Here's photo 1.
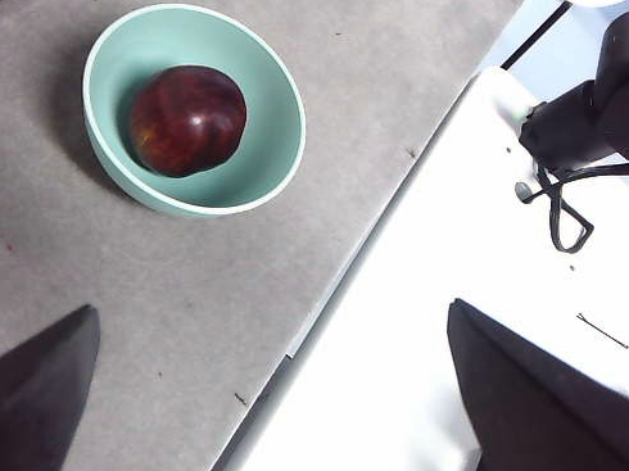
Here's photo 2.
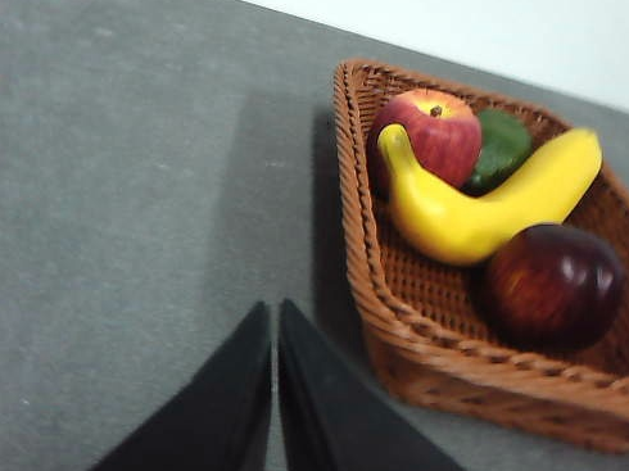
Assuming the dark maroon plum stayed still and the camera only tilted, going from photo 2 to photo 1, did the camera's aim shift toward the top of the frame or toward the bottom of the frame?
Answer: toward the bottom of the frame
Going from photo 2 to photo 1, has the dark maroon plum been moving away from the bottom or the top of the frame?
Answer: the bottom
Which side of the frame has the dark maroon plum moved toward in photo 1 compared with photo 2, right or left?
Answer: left
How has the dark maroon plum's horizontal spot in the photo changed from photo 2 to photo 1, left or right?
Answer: left
